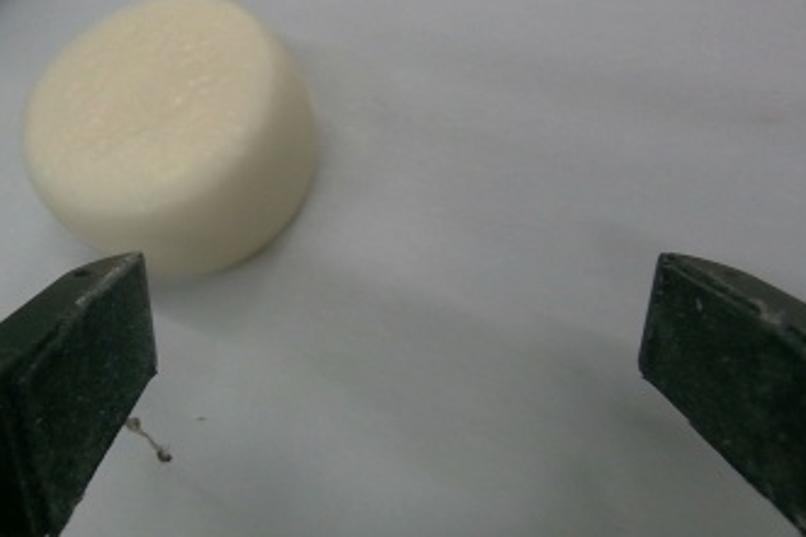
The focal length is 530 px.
[INFO] required jaw opening for the cream round foam puck: 6.7 centimetres.
